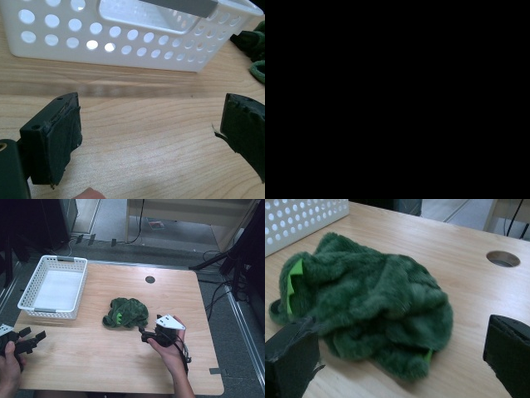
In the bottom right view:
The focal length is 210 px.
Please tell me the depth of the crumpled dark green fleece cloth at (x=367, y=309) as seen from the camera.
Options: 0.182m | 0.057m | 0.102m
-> 0.182m
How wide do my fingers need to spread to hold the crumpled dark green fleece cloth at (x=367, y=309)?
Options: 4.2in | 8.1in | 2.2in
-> 4.2in
